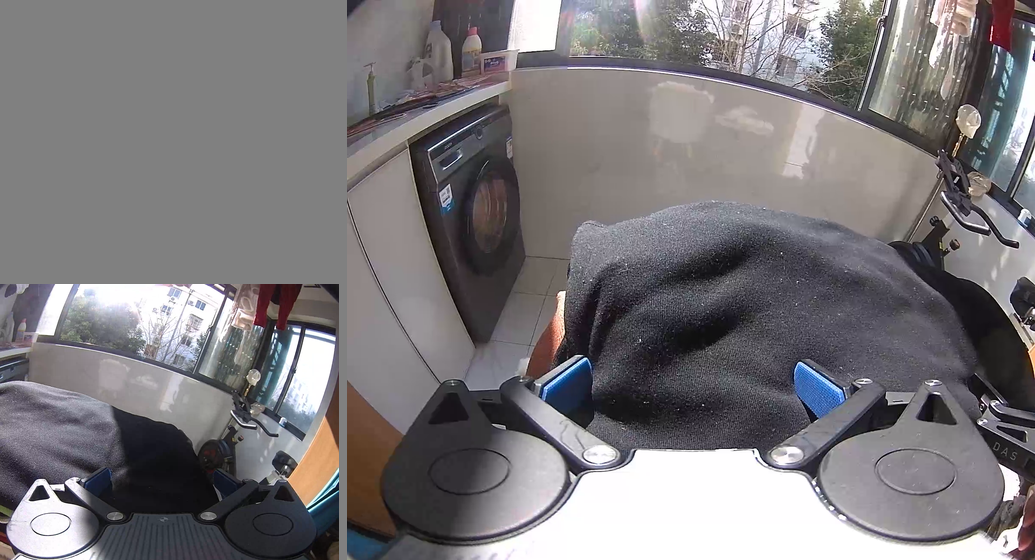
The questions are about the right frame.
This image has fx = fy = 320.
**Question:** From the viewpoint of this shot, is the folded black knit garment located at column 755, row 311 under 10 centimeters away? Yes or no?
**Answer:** no

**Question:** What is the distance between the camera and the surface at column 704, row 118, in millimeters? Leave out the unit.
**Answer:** 1238

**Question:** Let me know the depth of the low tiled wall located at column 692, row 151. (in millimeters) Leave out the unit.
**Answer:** 1328

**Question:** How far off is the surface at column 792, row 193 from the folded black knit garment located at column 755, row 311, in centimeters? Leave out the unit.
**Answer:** 148.9

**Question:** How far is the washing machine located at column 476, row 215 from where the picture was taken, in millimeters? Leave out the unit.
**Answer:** 939

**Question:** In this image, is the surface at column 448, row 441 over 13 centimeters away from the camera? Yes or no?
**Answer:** no

